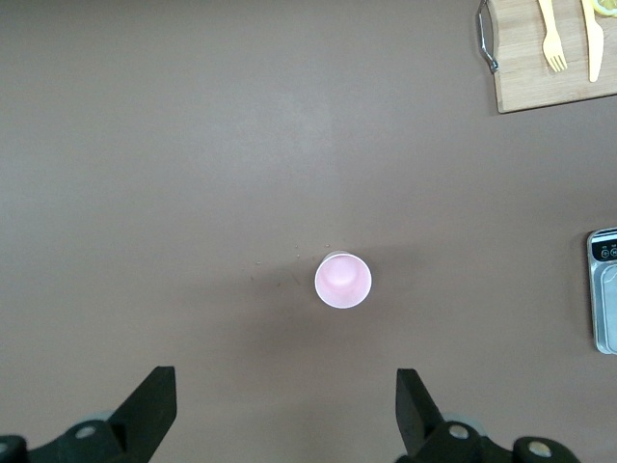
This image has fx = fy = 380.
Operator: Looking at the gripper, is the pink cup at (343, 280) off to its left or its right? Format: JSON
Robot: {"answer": "right"}
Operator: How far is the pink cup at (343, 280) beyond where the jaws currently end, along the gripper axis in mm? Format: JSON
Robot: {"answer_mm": 420}
